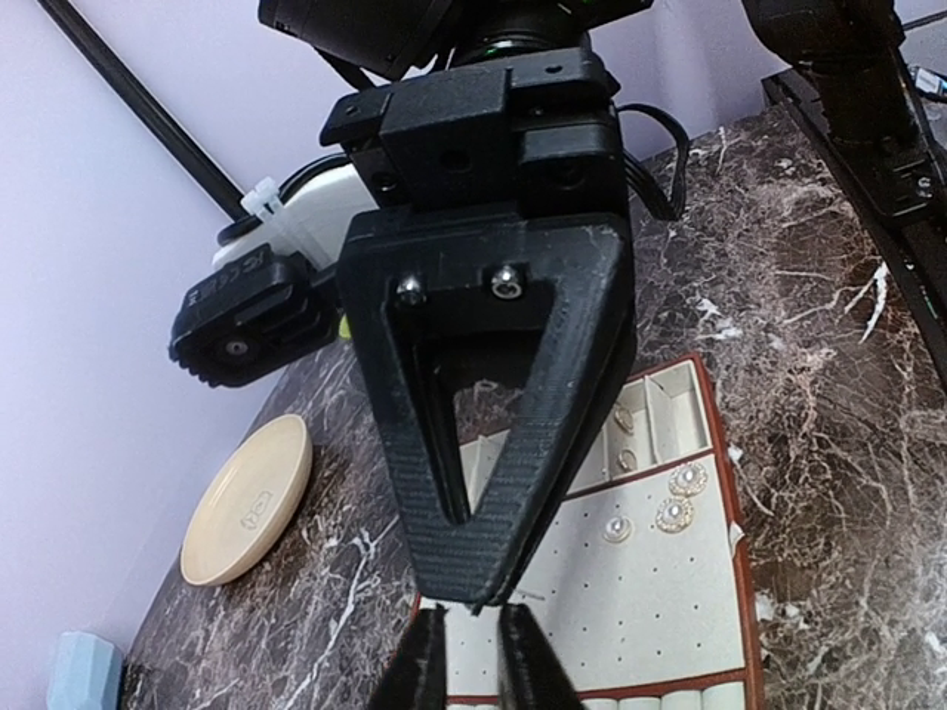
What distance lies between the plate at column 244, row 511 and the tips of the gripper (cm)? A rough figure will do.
About 45 cm.
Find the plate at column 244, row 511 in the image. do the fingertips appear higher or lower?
Lower.
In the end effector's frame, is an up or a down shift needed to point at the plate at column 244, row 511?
Down.
